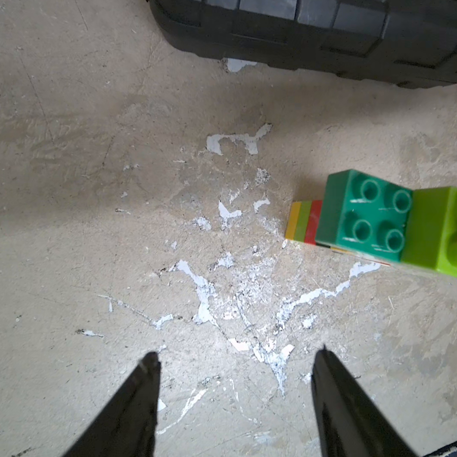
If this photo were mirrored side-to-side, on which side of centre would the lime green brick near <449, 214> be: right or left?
left
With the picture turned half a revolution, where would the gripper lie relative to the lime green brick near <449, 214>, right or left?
right
